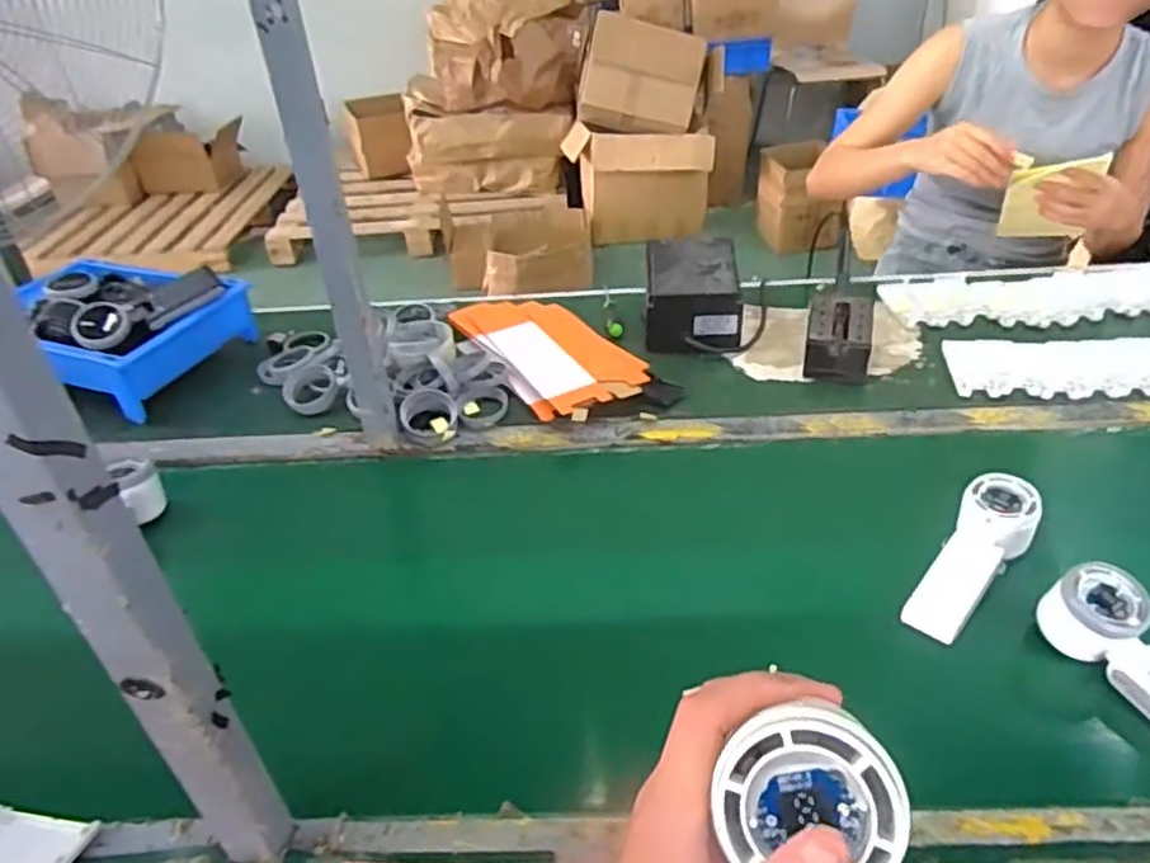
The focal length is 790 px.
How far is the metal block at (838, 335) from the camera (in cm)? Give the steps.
Edge pixels: (838, 290), (838, 381)
Actual size ≈ 10.4 cm
Apparent size = 381 - 290 = 91 px
Depth = focal length · actual size / apparent size = 790 · 10.4 / 91 = 90.3 cm
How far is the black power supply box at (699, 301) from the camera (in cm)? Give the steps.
Edge pixels: (692, 236), (692, 351)
Actual size ≈ 14.4 cm
Apparent size = 351 - 236 = 115 px
Depth = focal length · actual size / apparent size = 790 · 14.4 / 115 = 98.9 cm
